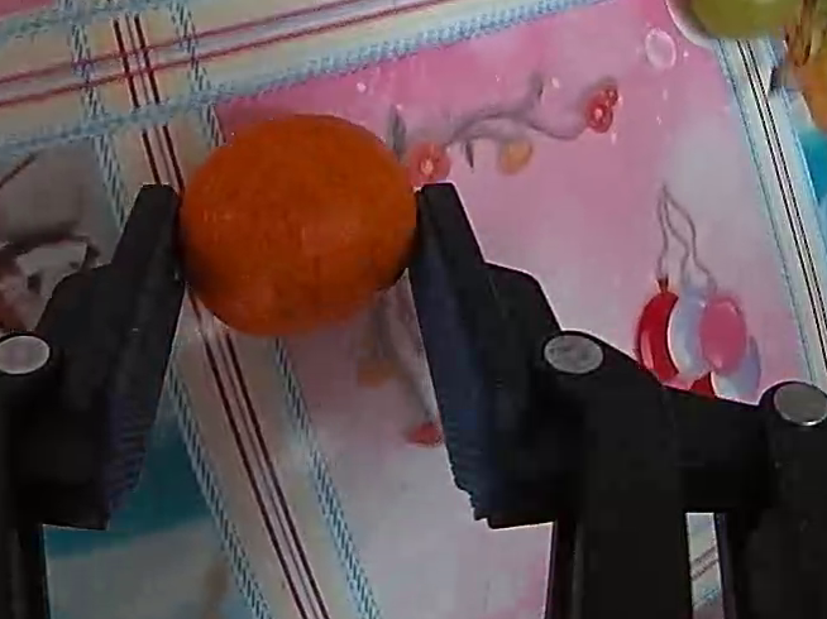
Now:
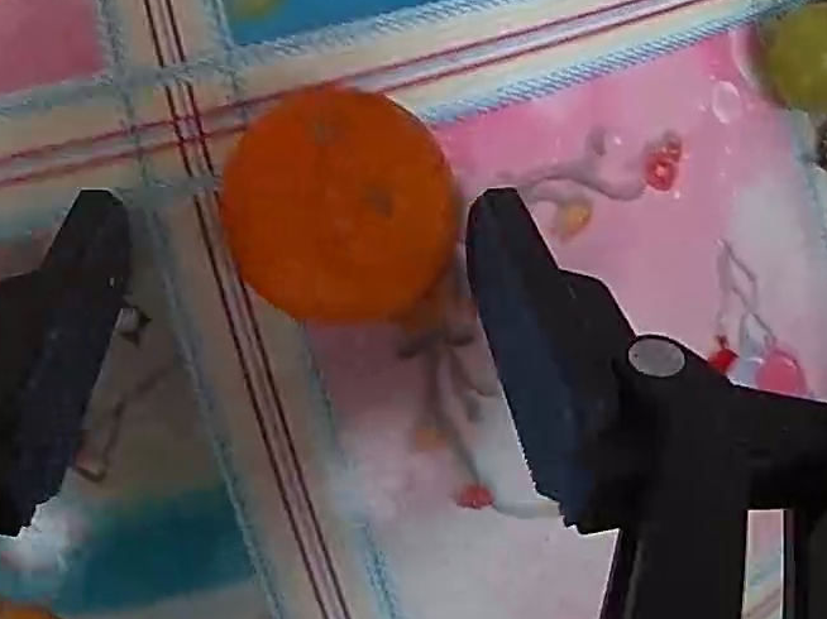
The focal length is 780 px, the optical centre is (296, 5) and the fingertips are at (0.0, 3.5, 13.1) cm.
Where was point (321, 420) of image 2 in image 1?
[270, 356]
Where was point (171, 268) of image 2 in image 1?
[118, 196]
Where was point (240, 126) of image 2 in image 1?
[187, 59]
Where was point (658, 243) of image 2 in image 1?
[597, 184]
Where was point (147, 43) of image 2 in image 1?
out of view
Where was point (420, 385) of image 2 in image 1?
[367, 320]
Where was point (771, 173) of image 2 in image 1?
[707, 120]
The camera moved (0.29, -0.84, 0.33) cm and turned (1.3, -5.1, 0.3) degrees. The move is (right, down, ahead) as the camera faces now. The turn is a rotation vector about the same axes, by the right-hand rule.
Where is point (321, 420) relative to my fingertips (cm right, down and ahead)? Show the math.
In image 1: (270, 356)
Lens distortion: too large to triangulate
Estimated depth ≈ 12.1 cm
Right of the camera ≈ 0.4 cm
Down from the camera ≈ 7.2 cm
From the fingertips = (right, down, depth) − fingertips = (0.4, 7.2, 12.1) − (0.0, 3.5, 13.1) = (0.4, 3.7, -1.0) cm
Between the fingers? no
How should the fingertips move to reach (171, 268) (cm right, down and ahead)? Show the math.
In image 1: (118, 196)
Lens distortion: too large to triangulate
Estimated depth ≈ 12.5 cm
Right of the camera ≈ -2.1 cm
Down from the camera ≈ 4.4 cm
From the fingertips = (right, down, depth) − fingertips = (-2.1, 4.4, 12.5) − (0.0, 3.5, 13.1) = (-2.1, 0.9, -0.6) cm
Between the fingers? maybe
